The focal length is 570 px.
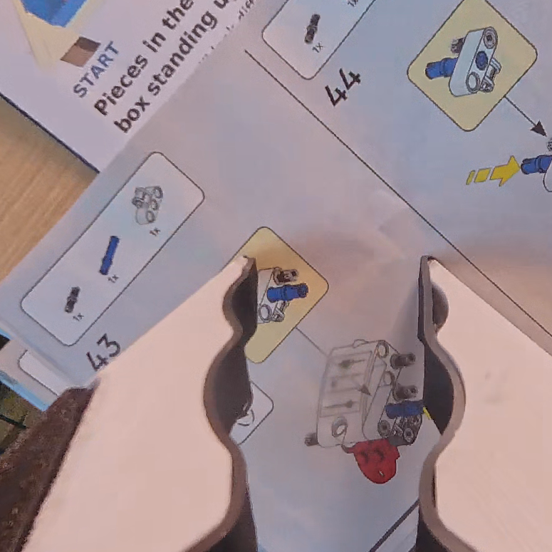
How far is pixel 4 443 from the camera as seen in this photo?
451.7 centimetres

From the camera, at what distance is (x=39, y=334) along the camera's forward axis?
16.1 cm

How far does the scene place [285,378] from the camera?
0.489 ft

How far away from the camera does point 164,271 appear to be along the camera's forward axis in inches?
6.05

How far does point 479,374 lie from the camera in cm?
9.3

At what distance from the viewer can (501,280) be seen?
0.137 metres

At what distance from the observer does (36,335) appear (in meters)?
0.161

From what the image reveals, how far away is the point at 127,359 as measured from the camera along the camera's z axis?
10.4cm

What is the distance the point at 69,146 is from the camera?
16.1cm
